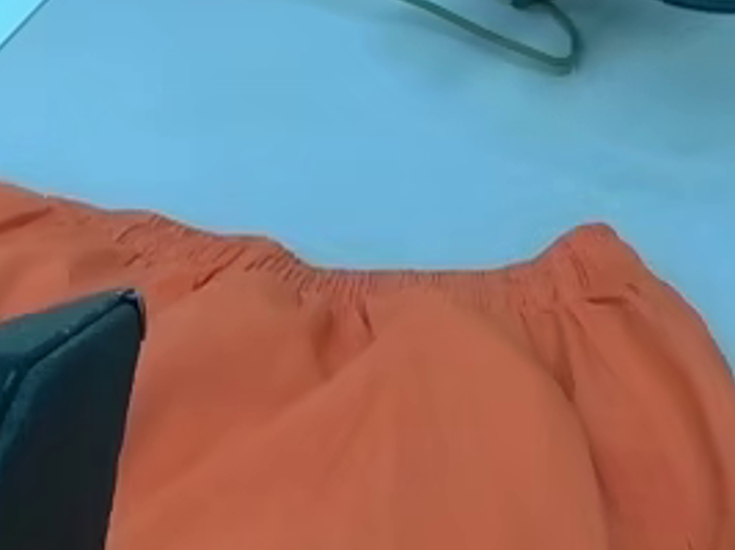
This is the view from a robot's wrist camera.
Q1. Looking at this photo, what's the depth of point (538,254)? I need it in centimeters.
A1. 39.8 cm

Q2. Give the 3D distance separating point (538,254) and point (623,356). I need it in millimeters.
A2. 80 mm

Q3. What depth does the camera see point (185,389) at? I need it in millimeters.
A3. 331 mm

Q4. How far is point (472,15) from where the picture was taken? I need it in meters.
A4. 0.508 m

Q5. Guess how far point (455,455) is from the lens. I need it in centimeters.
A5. 30.4 cm

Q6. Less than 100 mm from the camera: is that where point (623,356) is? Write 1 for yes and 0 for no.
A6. 0

